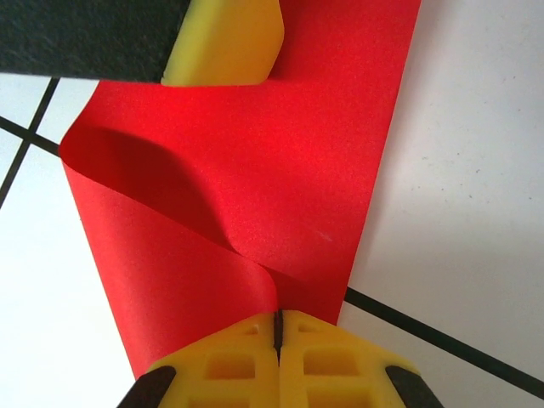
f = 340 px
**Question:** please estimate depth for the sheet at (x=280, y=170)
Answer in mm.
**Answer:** about 98 mm

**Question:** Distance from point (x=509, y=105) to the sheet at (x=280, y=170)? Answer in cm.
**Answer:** about 6.4 cm

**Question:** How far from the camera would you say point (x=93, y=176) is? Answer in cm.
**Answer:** about 10.9 cm

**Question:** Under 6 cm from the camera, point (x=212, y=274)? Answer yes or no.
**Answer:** no

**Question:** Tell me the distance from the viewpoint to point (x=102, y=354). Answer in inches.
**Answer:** about 4.2 in

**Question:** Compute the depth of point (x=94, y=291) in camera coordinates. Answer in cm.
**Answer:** about 11.0 cm

